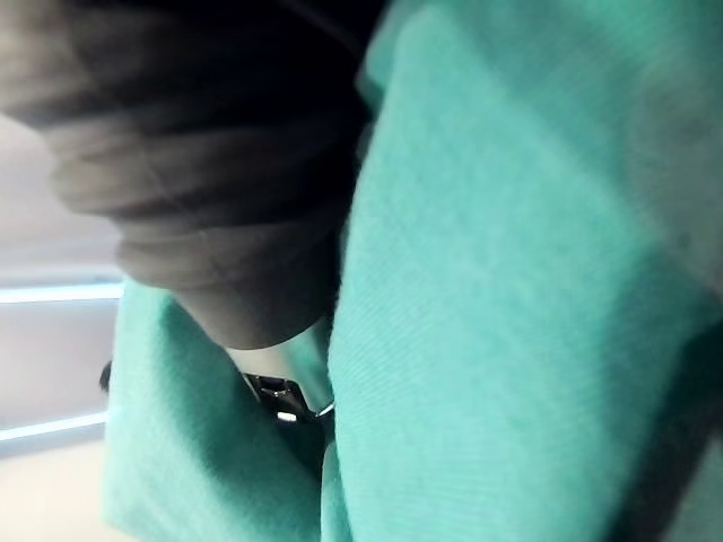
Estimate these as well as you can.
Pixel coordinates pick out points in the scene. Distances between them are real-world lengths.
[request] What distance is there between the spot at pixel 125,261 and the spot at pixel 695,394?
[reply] About 0.072 meters
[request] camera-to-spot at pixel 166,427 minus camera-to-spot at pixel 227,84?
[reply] About 0.037 meters
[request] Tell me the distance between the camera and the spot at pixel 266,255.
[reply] About 0.050 meters
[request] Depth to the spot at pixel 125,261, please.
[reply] About 0.052 meters
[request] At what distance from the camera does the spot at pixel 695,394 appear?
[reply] About 0.034 meters
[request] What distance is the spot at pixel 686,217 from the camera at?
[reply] About 0.031 meters
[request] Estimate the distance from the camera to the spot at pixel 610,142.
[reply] About 0.032 meters
